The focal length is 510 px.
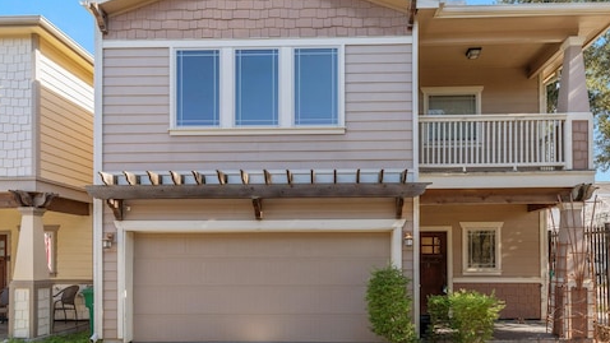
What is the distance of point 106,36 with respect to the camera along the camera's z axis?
859cm

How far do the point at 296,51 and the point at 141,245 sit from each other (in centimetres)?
411

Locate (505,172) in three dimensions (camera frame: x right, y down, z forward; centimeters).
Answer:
(324, 2, 812)

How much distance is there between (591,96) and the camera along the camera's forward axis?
15.5 metres

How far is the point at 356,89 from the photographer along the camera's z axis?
27.1ft

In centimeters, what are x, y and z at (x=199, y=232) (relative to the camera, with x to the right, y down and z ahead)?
(-172, 101, 855)

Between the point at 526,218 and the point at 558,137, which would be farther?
the point at 526,218

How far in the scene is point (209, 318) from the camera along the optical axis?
8.52 m

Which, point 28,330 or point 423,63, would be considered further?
point 423,63

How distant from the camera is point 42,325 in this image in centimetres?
898

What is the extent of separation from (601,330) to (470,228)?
316cm

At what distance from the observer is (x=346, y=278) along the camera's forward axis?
27.5 ft

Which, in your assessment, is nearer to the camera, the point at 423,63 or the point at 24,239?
the point at 24,239

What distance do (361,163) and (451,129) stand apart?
173 centimetres

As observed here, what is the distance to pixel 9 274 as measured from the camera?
11.4 m

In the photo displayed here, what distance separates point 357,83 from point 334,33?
35.9 inches

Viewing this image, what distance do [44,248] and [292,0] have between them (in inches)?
235

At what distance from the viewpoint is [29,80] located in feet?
29.4

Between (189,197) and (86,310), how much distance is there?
4890 millimetres

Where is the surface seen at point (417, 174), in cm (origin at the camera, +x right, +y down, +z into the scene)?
(182, 4, 816)

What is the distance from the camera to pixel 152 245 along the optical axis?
8676 millimetres
